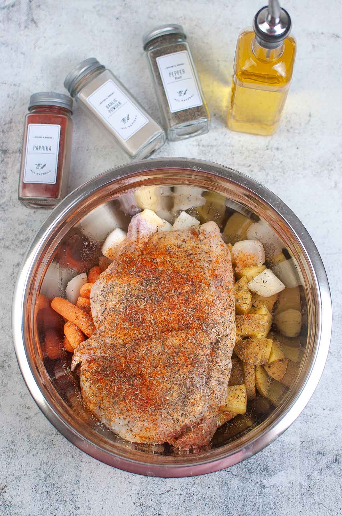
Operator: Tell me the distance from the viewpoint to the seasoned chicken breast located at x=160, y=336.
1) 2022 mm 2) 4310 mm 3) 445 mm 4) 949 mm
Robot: 3)
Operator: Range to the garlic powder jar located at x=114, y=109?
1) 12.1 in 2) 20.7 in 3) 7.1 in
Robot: 2)
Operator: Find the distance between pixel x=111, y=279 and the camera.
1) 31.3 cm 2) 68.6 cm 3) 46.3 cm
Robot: 3)
